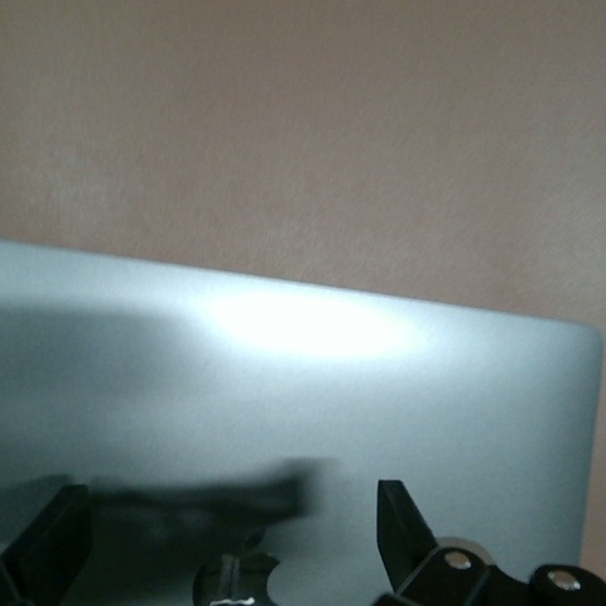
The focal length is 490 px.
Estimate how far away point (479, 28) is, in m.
0.201
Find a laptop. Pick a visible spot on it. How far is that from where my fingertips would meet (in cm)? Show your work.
Where the fingertips would meet: at (235, 493), depth ≈ 16.4 cm
Laptop: at (232, 407), depth ≈ 17.1 cm
Forward = object depth - fingertip depth = 17.1 - 16.4 = 0.7 cm
Right of the fingertips ≈ -0.1 cm
Down from the fingertips ≈ -2.8 cm
Straight-line distance = √(forward² + right² + down²) = √(0.7² + (-0.1)² + (-2.8)²) = 2.9 cm
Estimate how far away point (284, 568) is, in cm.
17.6
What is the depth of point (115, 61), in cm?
16.5
